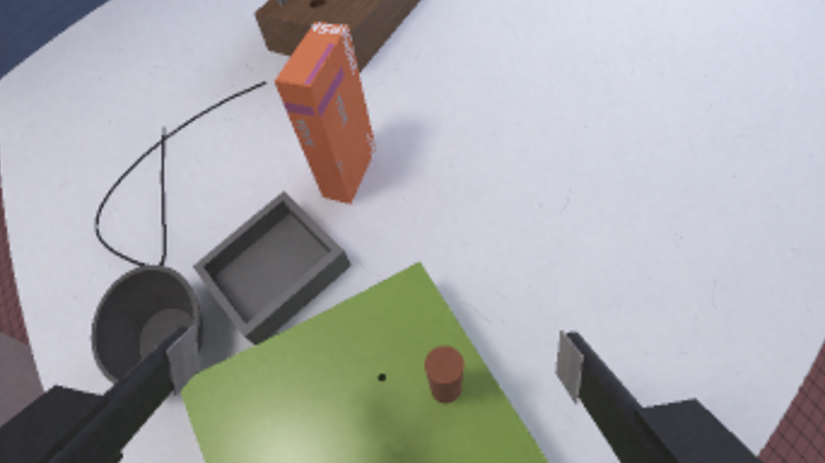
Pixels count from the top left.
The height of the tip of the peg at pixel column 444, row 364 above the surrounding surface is 58mm.
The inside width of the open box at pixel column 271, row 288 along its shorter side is 53mm.
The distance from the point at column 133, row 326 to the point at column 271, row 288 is 105mm.
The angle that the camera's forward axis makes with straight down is 28°.
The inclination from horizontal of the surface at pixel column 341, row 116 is 90°.
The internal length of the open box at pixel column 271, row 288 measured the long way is 70mm.
